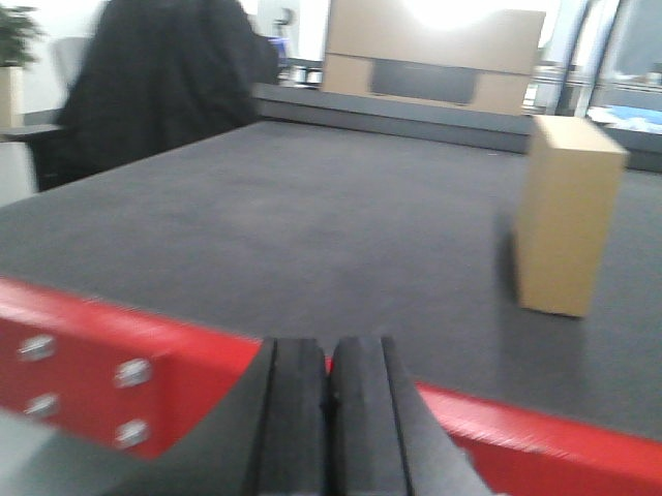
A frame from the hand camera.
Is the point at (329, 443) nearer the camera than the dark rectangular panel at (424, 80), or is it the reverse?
point at (329, 443)
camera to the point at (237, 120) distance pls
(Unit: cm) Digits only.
132.6
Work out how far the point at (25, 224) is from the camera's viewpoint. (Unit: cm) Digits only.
51.0
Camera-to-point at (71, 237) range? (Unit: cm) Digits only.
49.9
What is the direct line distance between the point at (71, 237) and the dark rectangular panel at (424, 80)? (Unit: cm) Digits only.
90.7
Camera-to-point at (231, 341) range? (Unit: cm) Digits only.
33.9
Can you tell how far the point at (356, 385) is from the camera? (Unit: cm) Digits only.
9.5
